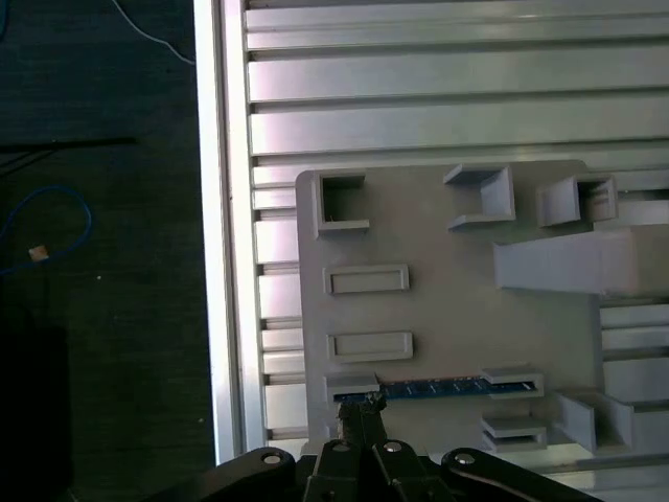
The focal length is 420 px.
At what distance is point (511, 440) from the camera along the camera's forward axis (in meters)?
0.275

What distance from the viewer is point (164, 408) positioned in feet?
3.576

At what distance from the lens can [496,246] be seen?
0.298 meters

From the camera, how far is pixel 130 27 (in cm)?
113.0

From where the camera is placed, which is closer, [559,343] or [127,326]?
[559,343]

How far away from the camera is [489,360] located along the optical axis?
29.7cm

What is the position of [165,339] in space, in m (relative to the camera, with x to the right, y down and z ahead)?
(-0.445, 0.220, 1.096)

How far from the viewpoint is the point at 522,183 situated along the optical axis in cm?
30.1

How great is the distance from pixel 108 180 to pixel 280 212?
1.002 metres

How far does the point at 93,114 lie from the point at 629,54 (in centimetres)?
121.7

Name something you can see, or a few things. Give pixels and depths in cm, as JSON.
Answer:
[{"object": "grey fixture plate", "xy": [450, 315], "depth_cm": 29.7}]

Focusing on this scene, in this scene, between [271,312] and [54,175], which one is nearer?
[271,312]

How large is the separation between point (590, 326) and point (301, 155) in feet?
0.807

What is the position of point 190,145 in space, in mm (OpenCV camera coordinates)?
(-384, -298, 1112)

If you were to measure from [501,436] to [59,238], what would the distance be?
120.2 centimetres

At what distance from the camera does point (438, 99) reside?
1.015 ft

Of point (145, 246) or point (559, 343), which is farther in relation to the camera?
point (145, 246)

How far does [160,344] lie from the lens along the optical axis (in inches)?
43.14
